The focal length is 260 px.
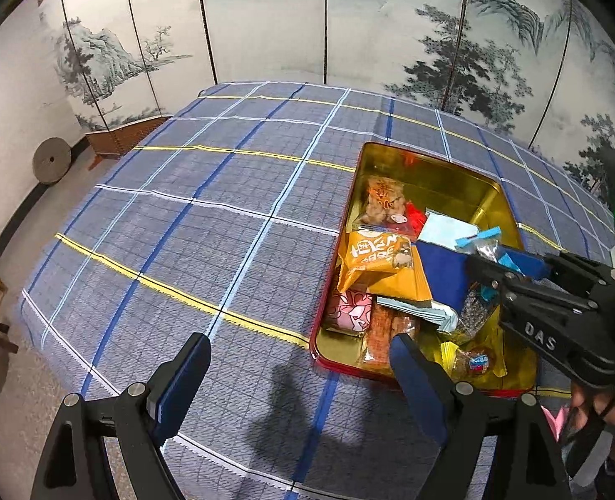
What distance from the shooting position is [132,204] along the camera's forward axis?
284 millimetres

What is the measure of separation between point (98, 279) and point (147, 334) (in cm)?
10.7

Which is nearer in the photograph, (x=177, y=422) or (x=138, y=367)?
(x=177, y=422)

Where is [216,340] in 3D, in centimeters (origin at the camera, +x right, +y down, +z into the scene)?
(-7.3, 7.1, 18.6)

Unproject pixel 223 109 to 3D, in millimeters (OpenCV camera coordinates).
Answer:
(-168, -289, 446)

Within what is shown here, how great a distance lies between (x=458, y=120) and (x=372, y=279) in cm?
53.1

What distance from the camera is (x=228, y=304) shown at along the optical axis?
0.672 feet

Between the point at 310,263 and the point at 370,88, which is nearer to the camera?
the point at 310,263

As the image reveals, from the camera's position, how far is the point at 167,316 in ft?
0.644

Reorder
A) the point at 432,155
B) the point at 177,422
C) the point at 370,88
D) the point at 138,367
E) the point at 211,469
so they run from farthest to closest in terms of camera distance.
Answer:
the point at 370,88
the point at 432,155
the point at 138,367
the point at 211,469
the point at 177,422

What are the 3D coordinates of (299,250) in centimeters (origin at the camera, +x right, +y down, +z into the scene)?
(-0.7, 0.1, 23.7)

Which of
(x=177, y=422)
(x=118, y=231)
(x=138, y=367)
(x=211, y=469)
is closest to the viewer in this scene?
(x=177, y=422)

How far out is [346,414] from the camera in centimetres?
15.4

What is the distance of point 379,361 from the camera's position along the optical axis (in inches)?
6.20

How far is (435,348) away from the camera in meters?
0.178

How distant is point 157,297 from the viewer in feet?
0.678

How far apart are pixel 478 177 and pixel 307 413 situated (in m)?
0.299

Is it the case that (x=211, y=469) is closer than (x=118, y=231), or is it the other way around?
(x=211, y=469)

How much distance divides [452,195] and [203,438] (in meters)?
0.359

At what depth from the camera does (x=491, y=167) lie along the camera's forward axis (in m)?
0.346

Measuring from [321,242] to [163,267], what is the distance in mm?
159

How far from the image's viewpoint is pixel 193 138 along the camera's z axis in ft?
1.239

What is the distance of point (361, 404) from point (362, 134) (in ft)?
1.201
